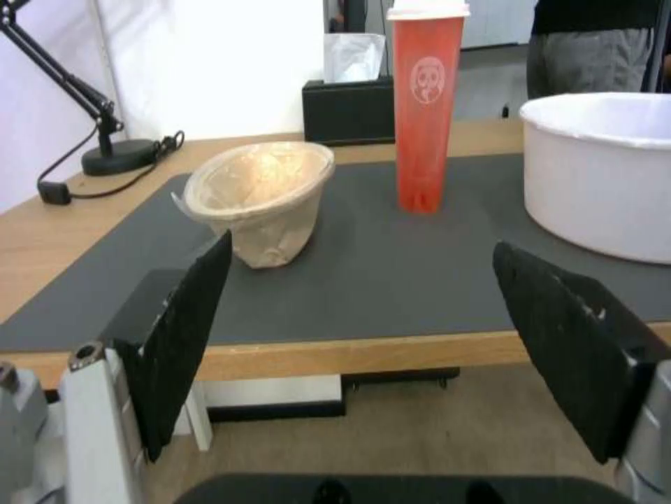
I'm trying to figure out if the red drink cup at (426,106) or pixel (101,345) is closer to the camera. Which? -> The nearer one is pixel (101,345).
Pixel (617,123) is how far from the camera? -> It's 43.1cm away.
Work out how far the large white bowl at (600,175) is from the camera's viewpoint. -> Looks like 29.7cm.
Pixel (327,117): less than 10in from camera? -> no
